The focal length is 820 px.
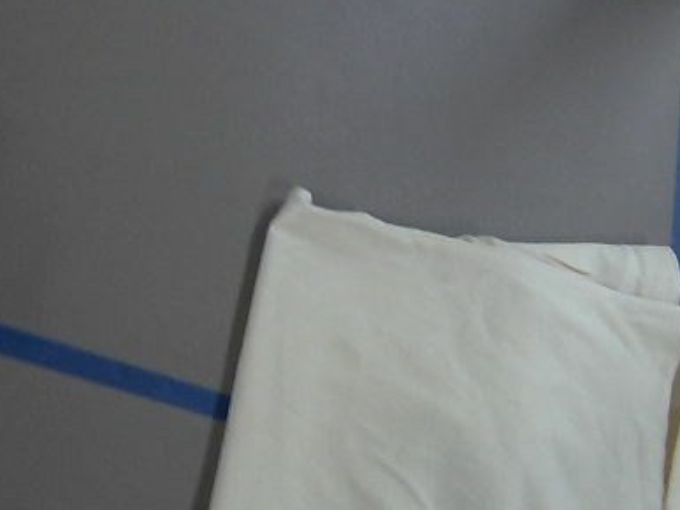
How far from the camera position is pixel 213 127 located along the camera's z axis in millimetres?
332

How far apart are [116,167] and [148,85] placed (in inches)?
1.50

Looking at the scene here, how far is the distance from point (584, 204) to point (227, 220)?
0.655 feet

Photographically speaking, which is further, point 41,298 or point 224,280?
point 224,280

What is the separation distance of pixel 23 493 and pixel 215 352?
0.081 m

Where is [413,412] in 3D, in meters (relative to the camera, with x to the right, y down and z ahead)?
(0.031, 0.066, 0.340)

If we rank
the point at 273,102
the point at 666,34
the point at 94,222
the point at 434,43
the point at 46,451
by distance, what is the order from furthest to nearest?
the point at 666,34
the point at 434,43
the point at 273,102
the point at 94,222
the point at 46,451

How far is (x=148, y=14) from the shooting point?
331mm

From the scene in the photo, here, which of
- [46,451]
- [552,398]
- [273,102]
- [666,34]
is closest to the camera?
[46,451]

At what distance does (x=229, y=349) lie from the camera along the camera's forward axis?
1.019 feet

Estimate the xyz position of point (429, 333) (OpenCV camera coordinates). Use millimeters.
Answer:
(39, 34, 354)

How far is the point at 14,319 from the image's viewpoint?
0.907 feet

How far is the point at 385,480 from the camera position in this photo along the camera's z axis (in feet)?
1.068

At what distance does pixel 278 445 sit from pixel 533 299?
5.84 inches

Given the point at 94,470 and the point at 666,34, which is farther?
the point at 666,34

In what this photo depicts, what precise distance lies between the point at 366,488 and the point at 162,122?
0.164m

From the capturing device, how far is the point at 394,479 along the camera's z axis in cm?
32.7

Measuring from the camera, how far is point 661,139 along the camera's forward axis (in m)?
0.470

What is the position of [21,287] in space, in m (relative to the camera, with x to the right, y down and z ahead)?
(-0.109, 0.011, 0.280)

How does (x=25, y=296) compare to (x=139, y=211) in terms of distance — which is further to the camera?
(x=139, y=211)

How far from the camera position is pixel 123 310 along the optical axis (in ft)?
0.968

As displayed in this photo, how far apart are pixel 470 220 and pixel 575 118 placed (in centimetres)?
10.1

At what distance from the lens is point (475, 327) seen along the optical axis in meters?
0.367
